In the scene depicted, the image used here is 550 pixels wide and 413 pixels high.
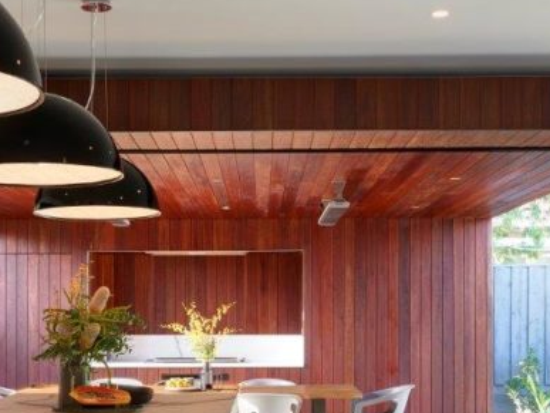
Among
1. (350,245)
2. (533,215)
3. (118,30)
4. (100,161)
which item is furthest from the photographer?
(533,215)

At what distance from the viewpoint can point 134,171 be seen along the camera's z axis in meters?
4.03

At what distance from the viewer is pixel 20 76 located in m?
1.88

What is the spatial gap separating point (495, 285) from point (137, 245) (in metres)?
3.80

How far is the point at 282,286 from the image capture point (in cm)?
1099

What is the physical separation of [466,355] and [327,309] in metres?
1.51

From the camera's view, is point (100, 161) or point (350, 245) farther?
point (350, 245)

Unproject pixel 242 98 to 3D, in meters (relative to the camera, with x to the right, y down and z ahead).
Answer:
(-0.18, -0.58, 5.51)

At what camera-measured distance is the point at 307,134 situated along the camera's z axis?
18.2ft

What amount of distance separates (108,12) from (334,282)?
6013 millimetres

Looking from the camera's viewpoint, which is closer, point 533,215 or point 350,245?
point 350,245

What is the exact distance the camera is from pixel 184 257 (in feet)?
36.2

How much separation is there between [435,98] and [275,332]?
19.3 feet

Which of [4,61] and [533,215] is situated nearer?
[4,61]

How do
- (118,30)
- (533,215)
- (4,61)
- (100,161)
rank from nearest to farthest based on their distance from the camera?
(4,61) < (100,161) < (118,30) < (533,215)

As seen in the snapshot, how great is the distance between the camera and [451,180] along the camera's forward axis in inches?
300

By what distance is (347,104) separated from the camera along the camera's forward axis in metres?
5.48

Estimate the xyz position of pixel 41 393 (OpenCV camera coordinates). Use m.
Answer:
(-1.20, 0.96, 4.98)

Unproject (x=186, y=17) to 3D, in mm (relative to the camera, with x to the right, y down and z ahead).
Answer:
(-412, -866, 4715)

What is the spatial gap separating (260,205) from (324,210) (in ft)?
2.45

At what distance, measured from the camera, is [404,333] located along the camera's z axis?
33.4 ft

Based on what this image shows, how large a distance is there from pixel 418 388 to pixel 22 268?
4.31 metres

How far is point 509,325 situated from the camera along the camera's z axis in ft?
34.8
